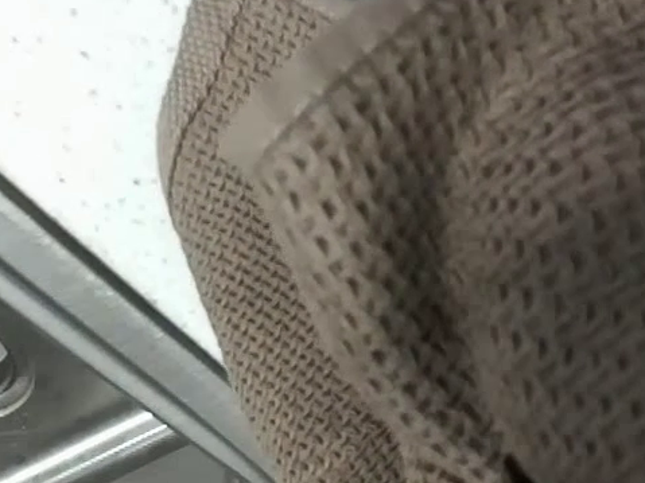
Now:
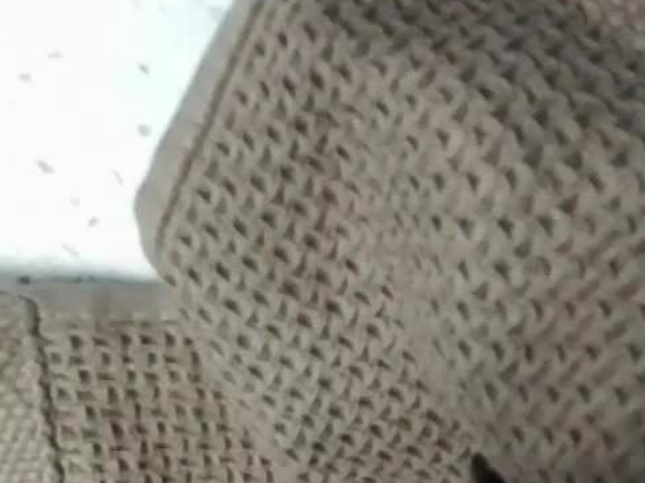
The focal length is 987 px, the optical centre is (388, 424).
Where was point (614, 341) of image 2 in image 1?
moved
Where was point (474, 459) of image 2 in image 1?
moved
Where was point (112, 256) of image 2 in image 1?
out of view
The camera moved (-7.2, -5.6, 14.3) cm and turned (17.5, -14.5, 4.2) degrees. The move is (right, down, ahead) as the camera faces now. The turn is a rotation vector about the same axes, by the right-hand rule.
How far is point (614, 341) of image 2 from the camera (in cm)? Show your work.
Same point in image 1: it moved, so can't triangulate
Depth by eye ≈ 13.2 cm
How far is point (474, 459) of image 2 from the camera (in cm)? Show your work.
Same point in image 1: it moved, so can't triangulate
Depth by eye ≈ 16.3 cm
